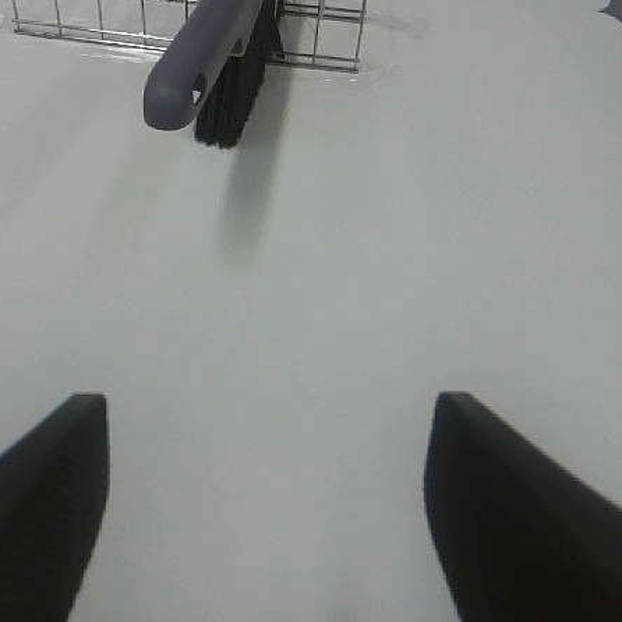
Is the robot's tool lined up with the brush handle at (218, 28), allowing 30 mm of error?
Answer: No
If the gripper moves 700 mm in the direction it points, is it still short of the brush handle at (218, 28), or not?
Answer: No
